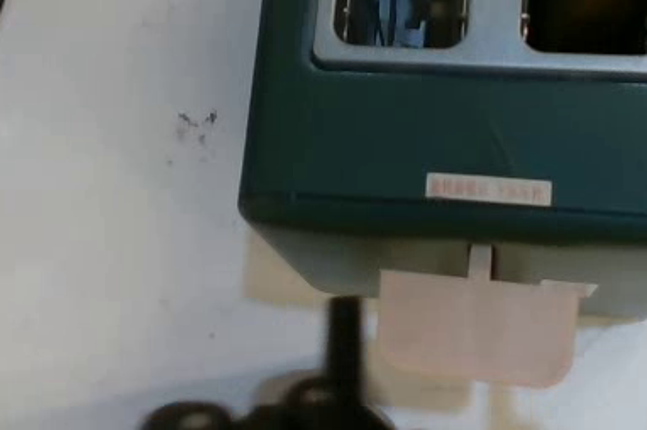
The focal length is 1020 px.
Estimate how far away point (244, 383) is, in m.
0.405
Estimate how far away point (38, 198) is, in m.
0.439
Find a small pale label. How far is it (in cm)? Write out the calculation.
Pixel: (486, 190)
Edges: (427, 185), (551, 194)
Size in pixels = sqrt((551 - 427)^2 + (194 - 185)^2) = 124 px
Actual size: about 3.0 cm
Depth = focal length * actual size / size in pixels = 1020 * 3.0 / 124 = 24.7 cm
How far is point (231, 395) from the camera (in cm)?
40.4
